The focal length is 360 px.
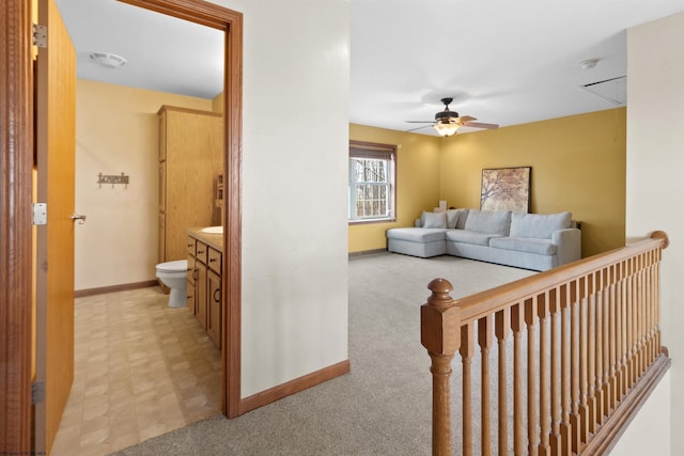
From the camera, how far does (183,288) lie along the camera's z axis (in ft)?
12.0

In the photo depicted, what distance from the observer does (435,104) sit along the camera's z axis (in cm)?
537

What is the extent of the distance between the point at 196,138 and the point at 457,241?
15.8 feet

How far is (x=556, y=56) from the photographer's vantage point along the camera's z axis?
3516mm

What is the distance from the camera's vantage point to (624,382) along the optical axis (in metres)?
2.07

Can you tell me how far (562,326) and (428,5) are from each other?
7.63 ft

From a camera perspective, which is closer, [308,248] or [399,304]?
[308,248]

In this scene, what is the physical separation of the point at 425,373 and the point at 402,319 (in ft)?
3.46

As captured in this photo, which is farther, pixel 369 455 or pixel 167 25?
pixel 167 25

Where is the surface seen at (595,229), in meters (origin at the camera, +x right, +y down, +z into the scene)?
(4.20, 0.02, 5.94)

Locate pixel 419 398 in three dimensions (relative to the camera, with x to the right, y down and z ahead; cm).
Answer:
(44, 97, 203)

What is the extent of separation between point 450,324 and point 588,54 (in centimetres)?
378

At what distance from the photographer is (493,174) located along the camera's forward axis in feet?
23.9

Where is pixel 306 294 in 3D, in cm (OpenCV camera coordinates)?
(-21, 39, 214)

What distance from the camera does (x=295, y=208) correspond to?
2.07 m

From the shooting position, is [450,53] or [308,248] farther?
[450,53]

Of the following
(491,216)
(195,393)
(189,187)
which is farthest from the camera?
(491,216)

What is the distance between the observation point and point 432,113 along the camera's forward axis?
599 cm

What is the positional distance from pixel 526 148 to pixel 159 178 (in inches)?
245

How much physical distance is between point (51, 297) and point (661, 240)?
3623mm

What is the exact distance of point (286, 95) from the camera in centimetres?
201

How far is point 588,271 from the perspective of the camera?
5.17 feet

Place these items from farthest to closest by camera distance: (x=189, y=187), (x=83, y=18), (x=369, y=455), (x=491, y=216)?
1. (x=491, y=216)
2. (x=189, y=187)
3. (x=83, y=18)
4. (x=369, y=455)
